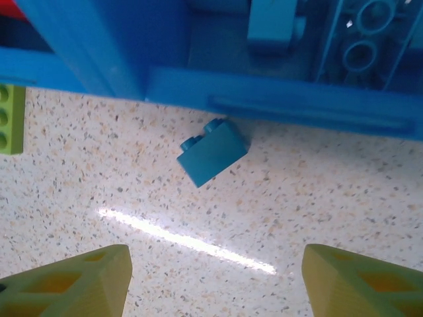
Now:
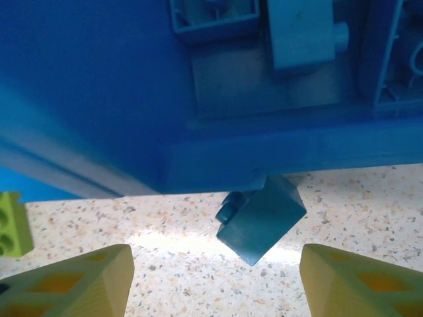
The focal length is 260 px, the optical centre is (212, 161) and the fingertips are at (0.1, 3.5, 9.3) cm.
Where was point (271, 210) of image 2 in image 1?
[221, 147]
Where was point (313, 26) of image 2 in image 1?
[280, 13]
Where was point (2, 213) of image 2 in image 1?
[4, 113]
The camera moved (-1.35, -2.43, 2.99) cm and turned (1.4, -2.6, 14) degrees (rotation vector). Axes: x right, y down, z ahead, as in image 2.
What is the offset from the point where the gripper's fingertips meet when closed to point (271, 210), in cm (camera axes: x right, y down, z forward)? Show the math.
Same point in image 1: (221, 147)
Lens distortion: small
With the camera's turn undone = (221, 147) rotated by (-1.4, 2.6, -14) degrees = (230, 150)
Disparity in y = 150 - 210 = -60 px
Pixels from centre = 150 - 161 = -11 px
Depth = (focal length × move down - pixels from centre × move ahead) / disparity = (260 × (-2.43) - (-11) × 2.99) / (-60) = (-631.8 - (-32.89)) / (-60) = -598.91 / (-60) = 10.0 cm
Right of the camera = (x - centre x) × depth / focal length = (271 - 212) × 10.0 / 260 = 2.3 cm
Down from the camera = (y - centre y) × depth / focal length = (210 - 161) × 10.0 / 260 = 1.9 cm
From the fingertips = (right, down, depth) - fingertips = (2.3, 1.9, 10.0) - (0.1, 3.5, 9.3) = (2.2, -1.6, 0.7) cm
Would the fingertips close on that exact spot? maybe
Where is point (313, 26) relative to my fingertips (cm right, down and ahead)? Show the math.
Same point in image 1: (280, 13)
Lens distortion: small
With the camera's turn undone = (280, 13) rotated by (-1.4, 2.6, -14) degrees = (254, 7)
Disparity in x = 254 - 313 = -59 px
Pixels from centre = 254 - 212 = 42 px
Depth = (focal length × move right - pixels from centre × move ahead) / disparity = (260 × (-1.35) - 42 × 2.99) / (-59) = (-351 - 125.58) / (-59) = -476.58 / (-59) = 8.1 cm
Right of the camera = (x - centre x) × depth / focal length = (313 - 212) × 8.1 / 260 = 3.1 cm
Down from the camera = (y - centre y) × depth / focal length = (26 - 161) × 8.1 / 260 = -4.2 cm
From the fingertips = (right, down, depth) - fingertips = (3.1, -4.2, 8.1) - (0.1, 3.5, 9.3) = (3.0, -7.7, -1.2) cm
Would the fingertips close on that exact spot? no
